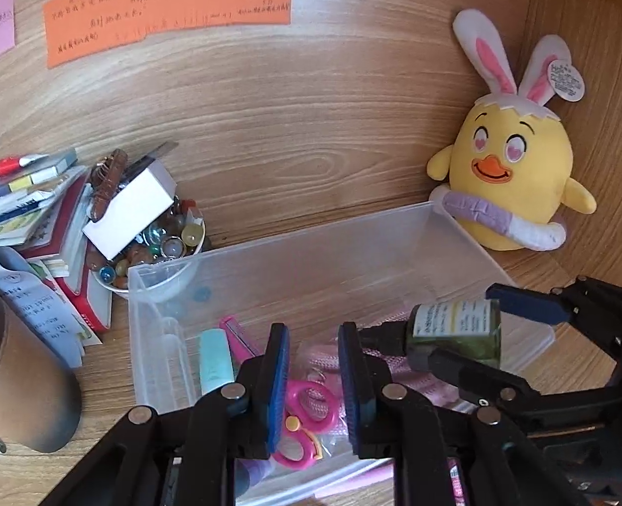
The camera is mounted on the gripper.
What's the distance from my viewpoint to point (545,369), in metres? About 0.217 m.
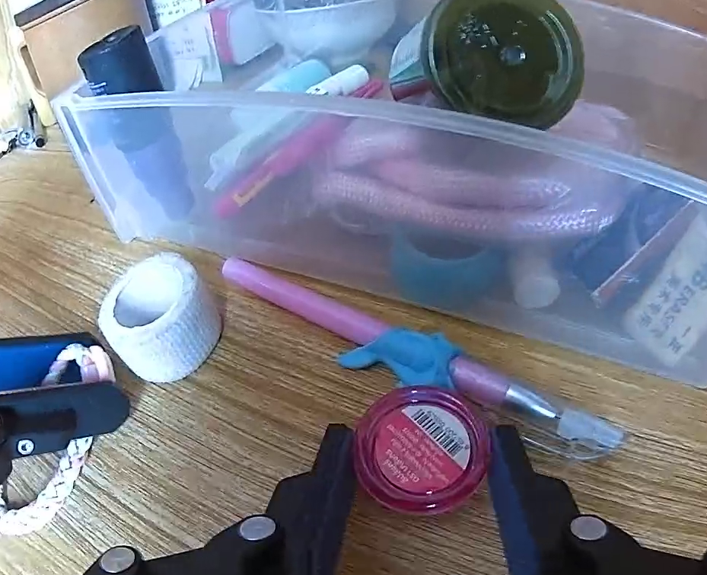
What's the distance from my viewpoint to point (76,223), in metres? About 0.226 m.
